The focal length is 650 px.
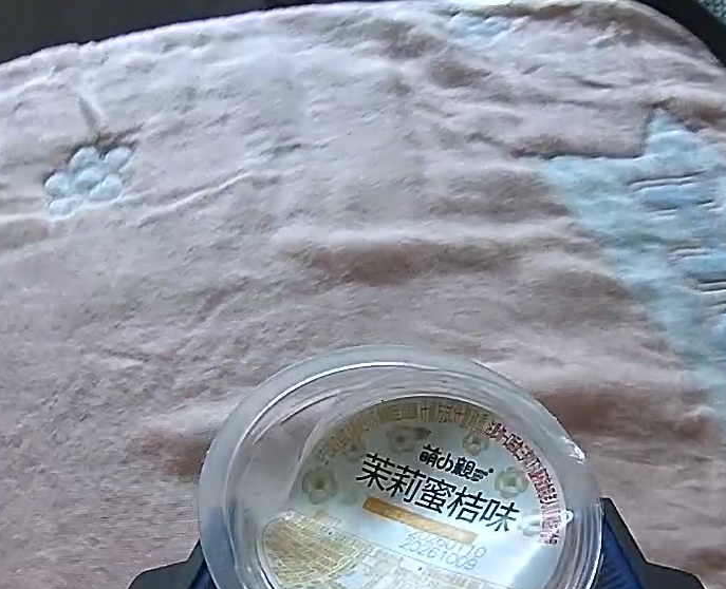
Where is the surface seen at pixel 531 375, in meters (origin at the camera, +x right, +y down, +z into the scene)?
(0.047, 0.022, 0.177)

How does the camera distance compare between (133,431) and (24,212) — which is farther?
(24,212)

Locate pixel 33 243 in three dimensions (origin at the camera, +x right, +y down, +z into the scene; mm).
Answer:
(-125, -21, 224)

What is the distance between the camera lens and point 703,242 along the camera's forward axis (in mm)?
219

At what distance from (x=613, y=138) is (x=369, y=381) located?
0.201 meters

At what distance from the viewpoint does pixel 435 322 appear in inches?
7.58

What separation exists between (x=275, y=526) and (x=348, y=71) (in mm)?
244

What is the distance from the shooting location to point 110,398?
0.580ft

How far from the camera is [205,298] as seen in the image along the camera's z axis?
201 millimetres

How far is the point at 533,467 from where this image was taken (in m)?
0.104

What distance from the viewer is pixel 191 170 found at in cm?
24.8

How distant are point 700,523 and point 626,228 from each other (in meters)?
0.114

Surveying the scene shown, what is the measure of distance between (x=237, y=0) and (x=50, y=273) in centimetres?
77.1

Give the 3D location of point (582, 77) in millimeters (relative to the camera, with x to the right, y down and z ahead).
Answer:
(107, -110, 298)

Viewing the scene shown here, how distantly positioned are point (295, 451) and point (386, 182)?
148 mm

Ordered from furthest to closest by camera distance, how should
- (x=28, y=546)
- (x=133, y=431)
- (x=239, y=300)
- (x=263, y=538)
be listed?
1. (x=239, y=300)
2. (x=133, y=431)
3. (x=28, y=546)
4. (x=263, y=538)

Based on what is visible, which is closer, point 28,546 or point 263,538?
point 263,538

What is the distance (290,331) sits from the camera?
19.1cm

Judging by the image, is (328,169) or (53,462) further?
(328,169)

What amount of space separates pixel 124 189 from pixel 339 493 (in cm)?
18.3

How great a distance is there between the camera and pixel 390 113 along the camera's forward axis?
0.270m

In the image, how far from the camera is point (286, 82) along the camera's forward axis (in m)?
0.291

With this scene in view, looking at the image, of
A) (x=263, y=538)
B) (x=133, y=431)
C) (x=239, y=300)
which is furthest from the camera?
(x=239, y=300)
